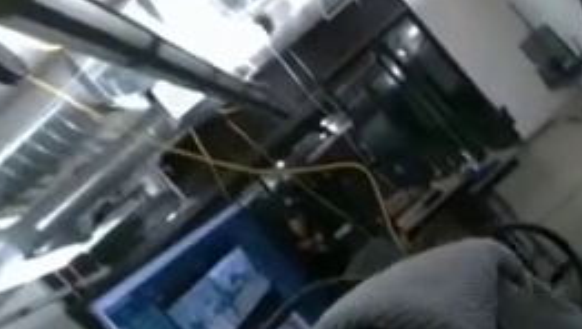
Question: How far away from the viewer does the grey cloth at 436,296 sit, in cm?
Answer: 8.4

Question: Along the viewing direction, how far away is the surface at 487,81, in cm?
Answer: 501.4

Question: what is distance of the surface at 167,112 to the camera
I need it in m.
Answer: 5.375

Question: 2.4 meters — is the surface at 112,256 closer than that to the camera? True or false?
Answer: false

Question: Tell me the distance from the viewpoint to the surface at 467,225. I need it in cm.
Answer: 372.8

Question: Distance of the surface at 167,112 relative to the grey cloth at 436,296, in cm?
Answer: 537.8

